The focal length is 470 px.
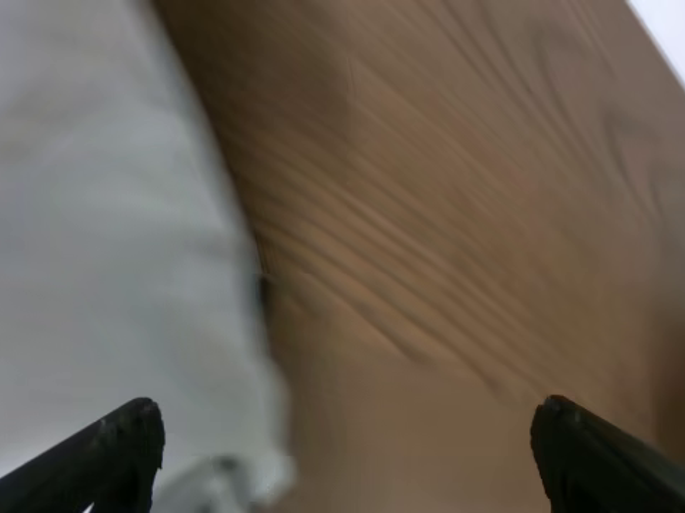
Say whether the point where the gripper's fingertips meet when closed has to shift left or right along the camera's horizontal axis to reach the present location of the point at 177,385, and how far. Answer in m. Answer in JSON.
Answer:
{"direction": "left", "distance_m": 0.077}

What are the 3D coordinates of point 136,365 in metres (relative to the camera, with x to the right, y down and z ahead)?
(-0.091, 0.049, 0.206)

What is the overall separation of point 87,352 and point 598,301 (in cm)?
39.7

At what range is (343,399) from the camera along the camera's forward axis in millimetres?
275

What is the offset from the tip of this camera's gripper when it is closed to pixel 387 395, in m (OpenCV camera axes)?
(0.028, 0.054, 0.197)

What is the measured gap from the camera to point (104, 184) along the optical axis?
196 millimetres

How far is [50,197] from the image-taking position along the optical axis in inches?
7.31

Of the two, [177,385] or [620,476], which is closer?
[620,476]

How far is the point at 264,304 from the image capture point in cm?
24.4

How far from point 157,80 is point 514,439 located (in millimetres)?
348

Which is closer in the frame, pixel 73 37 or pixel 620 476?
pixel 620 476

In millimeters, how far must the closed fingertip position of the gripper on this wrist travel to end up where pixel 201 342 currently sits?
144

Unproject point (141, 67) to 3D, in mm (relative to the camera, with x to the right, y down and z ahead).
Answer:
(-86, -81, 199)

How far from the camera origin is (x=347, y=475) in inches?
11.03

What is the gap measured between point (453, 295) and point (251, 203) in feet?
0.503

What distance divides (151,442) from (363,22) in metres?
0.246

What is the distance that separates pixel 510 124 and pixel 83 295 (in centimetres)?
28.8

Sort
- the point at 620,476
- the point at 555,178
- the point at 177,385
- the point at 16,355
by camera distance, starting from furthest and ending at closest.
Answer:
the point at 555,178 → the point at 177,385 → the point at 16,355 → the point at 620,476

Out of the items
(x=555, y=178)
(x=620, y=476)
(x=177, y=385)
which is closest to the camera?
(x=620, y=476)

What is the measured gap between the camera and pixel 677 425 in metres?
0.516

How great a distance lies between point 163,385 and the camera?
213 millimetres

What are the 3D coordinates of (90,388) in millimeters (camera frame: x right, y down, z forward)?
(-107, 56, 197)

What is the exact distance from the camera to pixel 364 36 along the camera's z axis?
263 mm

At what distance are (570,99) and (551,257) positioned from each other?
4.99 inches

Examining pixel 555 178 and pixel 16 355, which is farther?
pixel 555 178

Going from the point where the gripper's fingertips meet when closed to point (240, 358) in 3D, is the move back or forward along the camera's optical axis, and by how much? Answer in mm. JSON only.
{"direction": "forward", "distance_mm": 138}

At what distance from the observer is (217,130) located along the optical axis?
22.6cm
